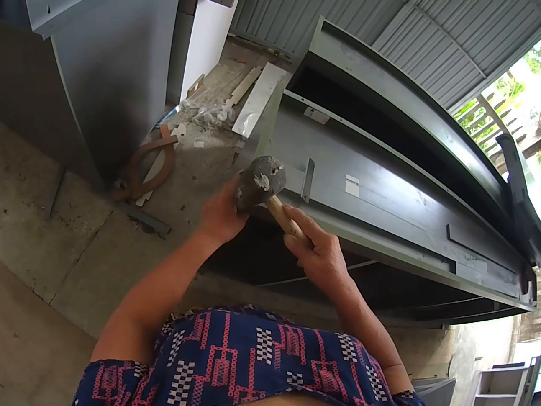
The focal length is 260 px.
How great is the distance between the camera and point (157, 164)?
4.355ft

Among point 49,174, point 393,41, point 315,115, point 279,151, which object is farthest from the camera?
point 393,41

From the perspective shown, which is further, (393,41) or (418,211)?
(393,41)

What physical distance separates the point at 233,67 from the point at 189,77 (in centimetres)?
68.4

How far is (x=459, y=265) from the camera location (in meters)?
0.64

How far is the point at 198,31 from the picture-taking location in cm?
107.5

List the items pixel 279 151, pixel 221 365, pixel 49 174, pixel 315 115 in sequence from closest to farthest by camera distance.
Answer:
pixel 221 365, pixel 279 151, pixel 315 115, pixel 49 174

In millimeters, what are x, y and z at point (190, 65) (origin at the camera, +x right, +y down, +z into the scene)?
(-453, -797, 1292)

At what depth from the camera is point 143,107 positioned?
1.13m

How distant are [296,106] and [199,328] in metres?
0.52

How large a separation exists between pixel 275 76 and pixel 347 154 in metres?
1.52

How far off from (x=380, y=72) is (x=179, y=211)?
1163 millimetres

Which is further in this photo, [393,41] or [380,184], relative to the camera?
[393,41]

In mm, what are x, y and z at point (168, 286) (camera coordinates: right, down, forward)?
(-157, 132, 363)

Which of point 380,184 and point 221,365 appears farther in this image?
point 380,184

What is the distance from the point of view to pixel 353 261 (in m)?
0.60

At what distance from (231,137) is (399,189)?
1.18 metres

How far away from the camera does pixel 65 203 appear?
3.422 ft

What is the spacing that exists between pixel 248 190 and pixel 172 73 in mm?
1190

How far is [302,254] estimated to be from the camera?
0.35 meters

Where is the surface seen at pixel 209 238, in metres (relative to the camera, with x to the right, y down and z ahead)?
(-0.100, 0.059, 0.418)

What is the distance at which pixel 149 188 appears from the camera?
1273mm

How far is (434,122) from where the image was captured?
0.86 m
